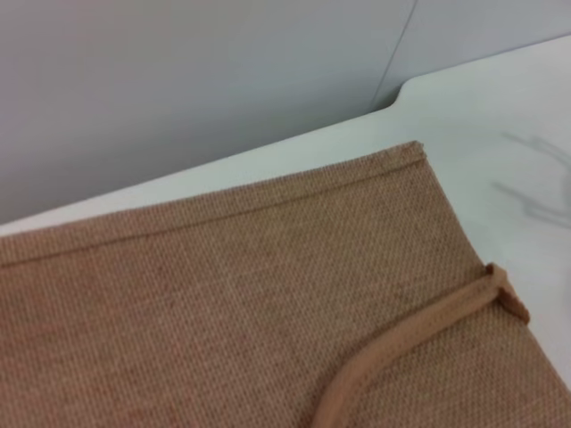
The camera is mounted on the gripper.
So how far away from us is the spot at (510, 306) in this picture? I need it in cm. A rough figure will do. About 24 cm.
Which object lies further away from the lens, the spot at (508, 392) or the spot at (208, 379)? The spot at (508, 392).
In terms of depth, which comes first from the camera: the spot at (451, 218) or the spot at (281, 296)? The spot at (281, 296).
Which one's further back, the spot at (268, 398) or the spot at (516, 318)? The spot at (516, 318).
How far is the spot at (451, 218) located from the spot at (281, 296)? I need it in cm. A rough figure will do. About 10 cm.
